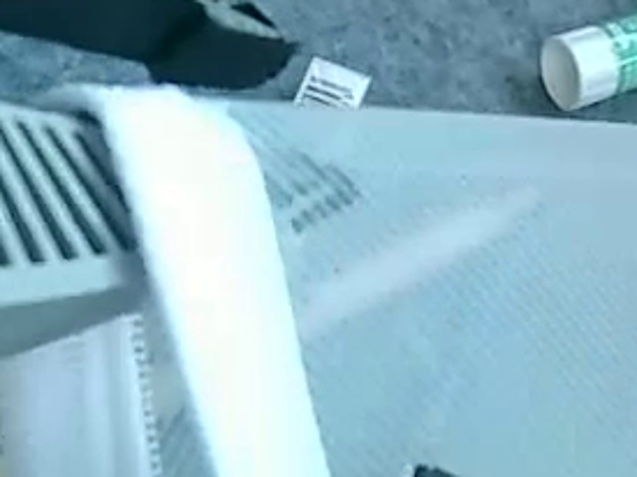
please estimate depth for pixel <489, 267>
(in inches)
About 7.4 inches from the camera.
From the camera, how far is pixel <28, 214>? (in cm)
Approximately 11.1 centimeters.
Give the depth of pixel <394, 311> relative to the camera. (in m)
Its depth is about 0.183 meters.
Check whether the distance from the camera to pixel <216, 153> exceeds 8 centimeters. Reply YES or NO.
YES
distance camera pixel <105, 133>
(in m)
Approximately 0.120 meters.
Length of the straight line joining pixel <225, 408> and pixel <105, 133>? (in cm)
Looks like 3.4 centimeters.
